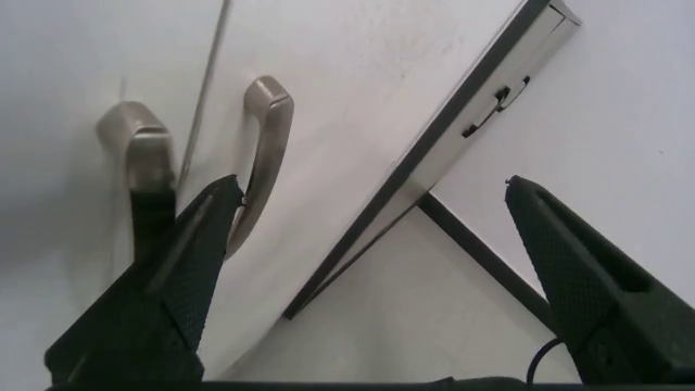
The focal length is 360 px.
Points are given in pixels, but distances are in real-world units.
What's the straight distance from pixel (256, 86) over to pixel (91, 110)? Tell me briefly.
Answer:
Roughly 2.2 inches.
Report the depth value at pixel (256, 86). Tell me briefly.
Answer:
5.1 inches, roughly.
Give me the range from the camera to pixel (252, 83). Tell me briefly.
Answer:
About 5.1 inches from the camera.
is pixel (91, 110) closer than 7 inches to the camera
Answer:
yes
